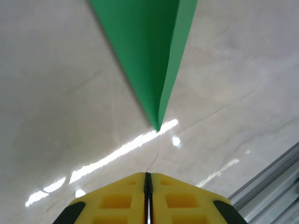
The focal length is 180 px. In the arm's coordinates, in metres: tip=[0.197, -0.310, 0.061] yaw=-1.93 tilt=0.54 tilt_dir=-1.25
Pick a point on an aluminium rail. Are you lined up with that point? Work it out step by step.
Aluminium rail: pixel (275, 172)
Spot straight below the gripper: (121, 154)
Error right in the picture ≈ 0.188 m
Error up in the picture ≈ -0.053 m
Picture right, in the arm's axes = (cos(yaw), sin(yaw)) = (cos(-1.93), sin(-1.93)) = (-0.352, -0.936)
Picture up, in the arm's axes = (-sin(yaw), cos(yaw)) = (0.936, -0.352)
Move = error right × picture right + error up × picture up = 0.188 × (-0.352, -0.936) + (-0.053) × (0.936, -0.352) = (-0.116, -0.157) m
New position = tip + move = (0.197, -0.310) + (-0.116, -0.157) = (0.081, -0.467) m
Length of the move = √((-0.116)² + (-0.157)²) = 0.195 m
Lined up (within 0.02 m)? 0.195 ≥ 0.02, so no
